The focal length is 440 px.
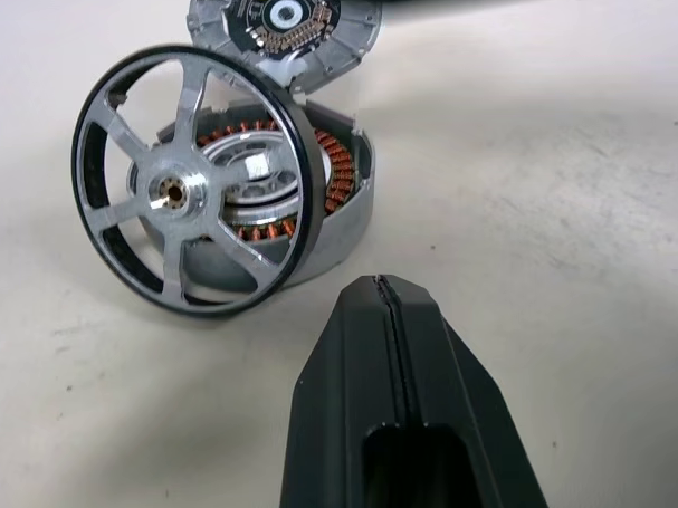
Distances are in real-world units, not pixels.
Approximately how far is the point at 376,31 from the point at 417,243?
0.278ft

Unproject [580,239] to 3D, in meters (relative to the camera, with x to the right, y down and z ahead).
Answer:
(0.093, -0.006, 0.170)

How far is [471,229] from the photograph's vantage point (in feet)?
0.568

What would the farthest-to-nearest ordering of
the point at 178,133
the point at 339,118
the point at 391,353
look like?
the point at 339,118, the point at 178,133, the point at 391,353

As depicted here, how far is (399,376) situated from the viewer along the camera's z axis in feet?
0.206

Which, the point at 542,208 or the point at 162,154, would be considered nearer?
the point at 162,154

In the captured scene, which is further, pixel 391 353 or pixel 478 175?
pixel 478 175

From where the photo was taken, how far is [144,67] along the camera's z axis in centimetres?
12.2

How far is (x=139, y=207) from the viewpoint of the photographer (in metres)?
0.131

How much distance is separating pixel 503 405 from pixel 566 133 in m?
0.189

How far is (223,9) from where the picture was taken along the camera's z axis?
0.182 m

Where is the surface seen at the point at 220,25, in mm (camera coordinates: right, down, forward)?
(-49, -95, 181)

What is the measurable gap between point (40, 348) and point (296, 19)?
0.153 metres

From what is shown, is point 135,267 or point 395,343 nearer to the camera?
point 395,343

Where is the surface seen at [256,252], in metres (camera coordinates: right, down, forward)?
(-0.025, 0.000, 0.133)

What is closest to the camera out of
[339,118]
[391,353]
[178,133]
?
[391,353]

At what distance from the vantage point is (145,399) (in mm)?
127

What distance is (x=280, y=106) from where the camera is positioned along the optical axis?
12.2 cm

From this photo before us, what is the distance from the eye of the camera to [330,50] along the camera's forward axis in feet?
0.574

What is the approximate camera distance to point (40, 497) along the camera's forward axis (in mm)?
111

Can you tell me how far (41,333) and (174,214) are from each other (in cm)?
6.2

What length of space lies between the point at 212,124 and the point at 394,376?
143 millimetres

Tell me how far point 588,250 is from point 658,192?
0.171 ft
